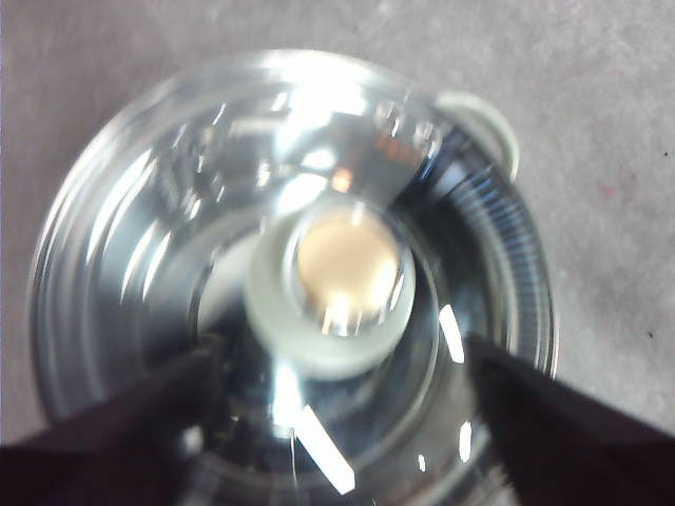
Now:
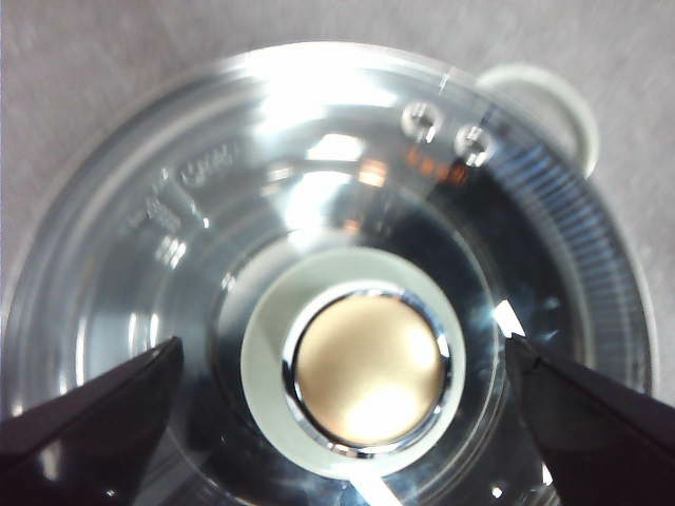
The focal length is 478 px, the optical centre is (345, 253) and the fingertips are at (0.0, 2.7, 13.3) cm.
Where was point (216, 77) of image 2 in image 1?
[238, 66]
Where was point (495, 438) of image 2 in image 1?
[430, 421]
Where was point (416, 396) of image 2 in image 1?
[378, 291]
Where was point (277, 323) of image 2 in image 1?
[277, 244]
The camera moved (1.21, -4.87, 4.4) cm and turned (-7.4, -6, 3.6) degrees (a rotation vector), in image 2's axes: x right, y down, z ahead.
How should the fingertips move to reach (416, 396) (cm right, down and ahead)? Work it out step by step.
Match in image 1: (378, 291)
Lens distortion: small
Corrected for the turn = (378, 291) rotated by (7.4, 6, -3.6) degrees = (429, 225)
Disparity in y = 225 - 396 = -171 px
Pixels from centre = 225 - 253 = -28 px
Depth = (focal length * move down - pixels from centre * move ahead) / disparity = (478 * (-4.87) - (-28) * 4.4) / (-171) = (-2327.86 - (-123.2)) / (-171) = -2204.66 / (-171) = 12.9 cm
Right of the camera = (x - centre x) * depth / focal length = (416 - 345) * 12.9 / 478 = 1.9 cm
Down from the camera = (y - centre y) * depth / focal length = (396 - 253) * 12.9 / 478 = 3.9 cm
Offset = (right, down, depth) - fingertips = (1.9, 3.9, 12.9) - (0.0, 2.7, 13.3) = (1.9, 1.2, -0.4) cm
Is that point where the fingertips would close? yes
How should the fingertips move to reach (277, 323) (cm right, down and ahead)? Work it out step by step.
Match in image 1: (277, 244)
Lens distortion: small
Corrected for the turn = (277, 244) rotated by (7.4, 6, -3.6) degrees = (325, 185)
Disparity in y = 185 - 323 = -138 px
Pixels from centre = 185 - 253 = -68 px
Depth = (focal length * move down - pixels from centre * move ahead) / disparity = (478 * (-4.87) - (-68) * 4.4) / (-138) = (-2327.86 - (-299.2)) / (-138) = -2028.66 / (-138) = 14.7 cm
Right of the camera = (x - centre x) * depth / focal length = (277 - 345) * 14.7 / 478 = -2.1 cm
Down from the camera = (y - centre y) * depth / focal length = (323 - 253) * 14.7 / 478 = 2.2 cm
Offset = (right, down, depth) - fingertips = (-2.1, 2.2, 14.7) - (0.0, 2.7, 13.3) = (-2.1, -0.5, 1.4) cm
Is that point where the fingertips would close? no
